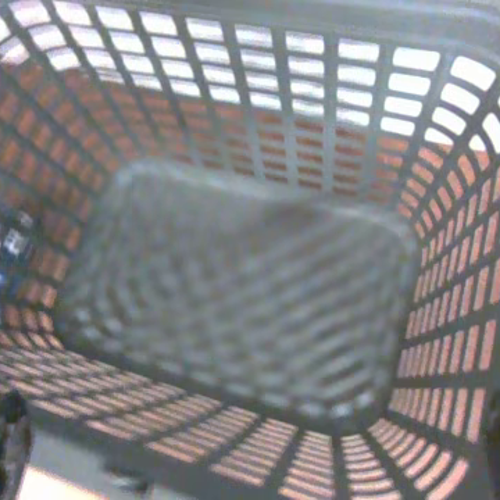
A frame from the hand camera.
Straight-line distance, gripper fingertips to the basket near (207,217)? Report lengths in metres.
The fingertips are 0.417m from the basket.
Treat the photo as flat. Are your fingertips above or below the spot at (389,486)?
The fingertips appear above the spot at (389,486) in the photo.
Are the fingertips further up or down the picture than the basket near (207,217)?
In the picture, the fingertips appear further down.
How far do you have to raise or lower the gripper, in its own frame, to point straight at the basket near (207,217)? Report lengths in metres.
Go 0.105m down.
